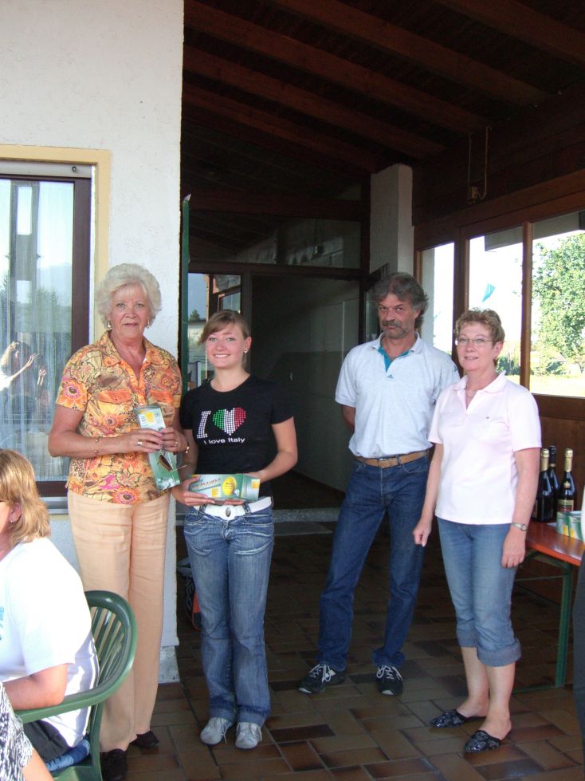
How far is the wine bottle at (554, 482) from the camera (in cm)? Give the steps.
Edges: (550, 446), (555, 517)
True size: about 30.8 cm
Apparent size = sqrt((555 - 550)^2 + (517 - 446)^2) = 71 px
Focal length: about 860 px
Distance = focal length * true size / apparent size = 860 * 30.8 / 71 = 373.1 cm
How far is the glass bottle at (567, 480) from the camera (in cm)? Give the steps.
Edges: (570, 448), (565, 512)
True size: about 27.6 cm
Apparent size = sqrt((570 - 565)^2 + (512 - 448)^2) = 64 px
Distance = focal length * true size / apparent size = 860 * 27.6 / 64 = 370.9 cm
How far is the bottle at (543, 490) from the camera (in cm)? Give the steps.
Edges: (547, 448), (537, 522)
True size: about 31.5 cm
Apparent size = sqrt((547 - 537)^2 + (522 - 448)^2) = 75 px
Distance = focal length * true size / apparent size = 860 * 31.5 / 75 = 361.2 cm
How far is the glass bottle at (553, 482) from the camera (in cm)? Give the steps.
Edges: (549, 446), (555, 517)
True size: about 30.8 cm
Apparent size = sqrt((555 - 549)^2 + (517 - 446)^2) = 71 px
Distance = focal length * true size / apparent size = 860 * 30.8 / 71 = 373.1 cm
